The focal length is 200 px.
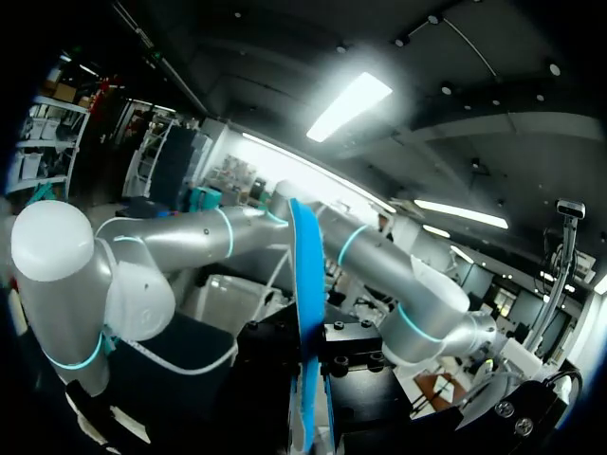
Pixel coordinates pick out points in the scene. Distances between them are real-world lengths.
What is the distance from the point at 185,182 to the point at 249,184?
3.381 m

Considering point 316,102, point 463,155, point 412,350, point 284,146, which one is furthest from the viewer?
point 284,146

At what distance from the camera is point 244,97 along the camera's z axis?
12.756ft

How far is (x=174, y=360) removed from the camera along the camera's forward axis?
0.414m

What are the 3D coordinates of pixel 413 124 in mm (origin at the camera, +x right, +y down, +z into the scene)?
(1407, -1446, 2133)

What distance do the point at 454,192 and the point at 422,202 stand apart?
0.972m

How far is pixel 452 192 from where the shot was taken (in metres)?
3.307

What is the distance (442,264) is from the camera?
4.950 meters

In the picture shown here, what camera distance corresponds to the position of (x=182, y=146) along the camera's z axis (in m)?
1.400

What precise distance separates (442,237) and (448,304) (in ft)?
19.526

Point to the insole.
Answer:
[305,314]

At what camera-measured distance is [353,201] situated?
206.20 inches

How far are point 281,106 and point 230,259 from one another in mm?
3810

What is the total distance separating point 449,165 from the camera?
8.544 ft

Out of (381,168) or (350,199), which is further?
(350,199)

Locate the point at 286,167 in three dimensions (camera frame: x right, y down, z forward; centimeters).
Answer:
(-56.4, -168.8, 497.6)

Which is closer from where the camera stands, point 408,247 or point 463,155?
point 463,155

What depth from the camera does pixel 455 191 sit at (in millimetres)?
3186
